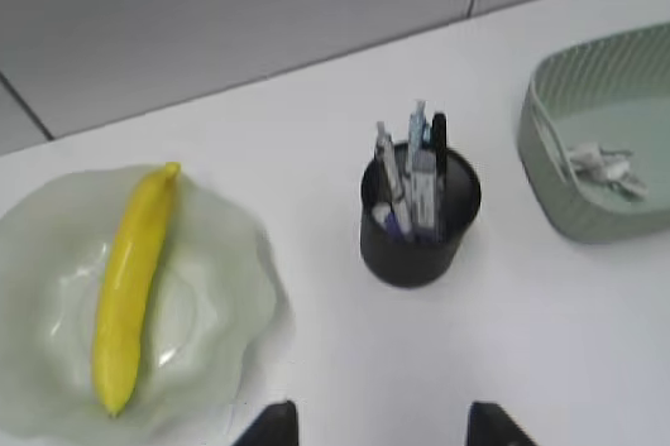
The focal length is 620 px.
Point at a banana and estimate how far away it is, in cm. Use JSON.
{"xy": [149, 207], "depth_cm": 44.3}
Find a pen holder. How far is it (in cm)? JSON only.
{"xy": [406, 264], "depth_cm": 44.3}
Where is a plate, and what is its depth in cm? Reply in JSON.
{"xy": [34, 265], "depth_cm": 46.4}
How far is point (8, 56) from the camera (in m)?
0.433
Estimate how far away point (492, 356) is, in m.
0.491
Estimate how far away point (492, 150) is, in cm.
55.2
